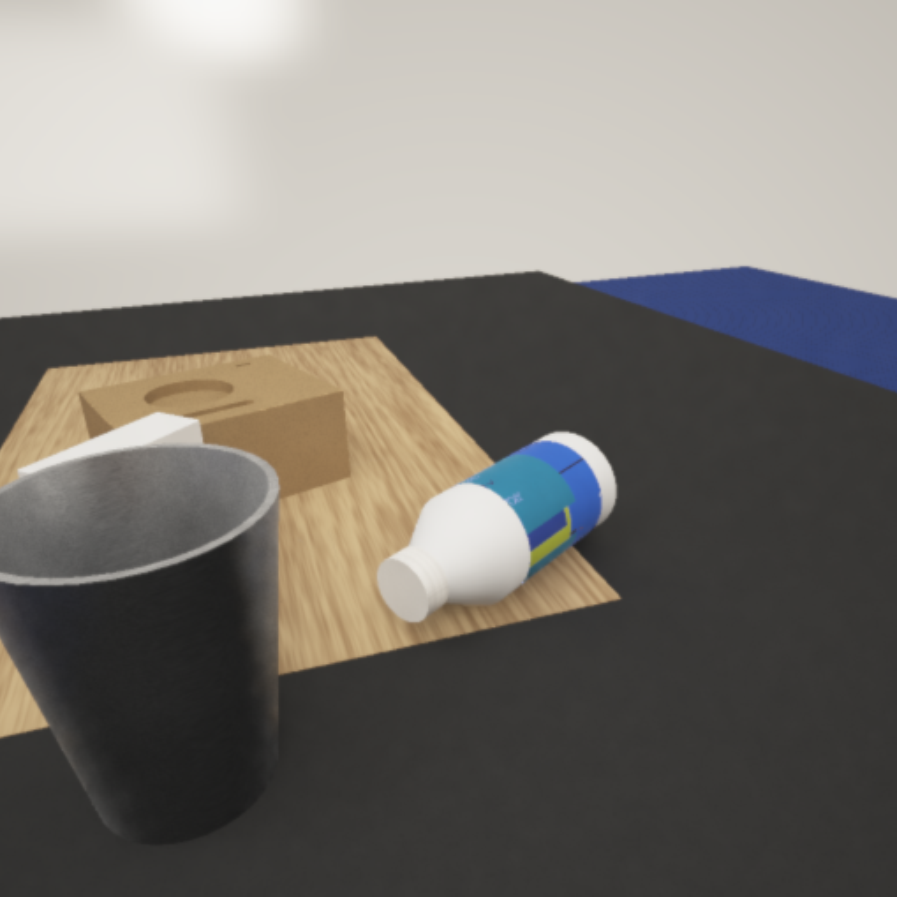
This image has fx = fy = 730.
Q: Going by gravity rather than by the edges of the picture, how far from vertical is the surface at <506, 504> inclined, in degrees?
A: 58 degrees
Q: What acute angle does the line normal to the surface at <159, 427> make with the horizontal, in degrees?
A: 89 degrees
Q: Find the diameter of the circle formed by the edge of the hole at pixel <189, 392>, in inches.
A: 2.1 in
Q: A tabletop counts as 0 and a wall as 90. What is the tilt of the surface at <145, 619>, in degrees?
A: 83 degrees
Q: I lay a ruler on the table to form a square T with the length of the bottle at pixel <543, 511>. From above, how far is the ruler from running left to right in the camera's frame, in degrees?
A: 41 degrees
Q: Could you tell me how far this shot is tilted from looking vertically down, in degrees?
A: 67 degrees
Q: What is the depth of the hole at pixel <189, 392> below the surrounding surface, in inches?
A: 0.3 in
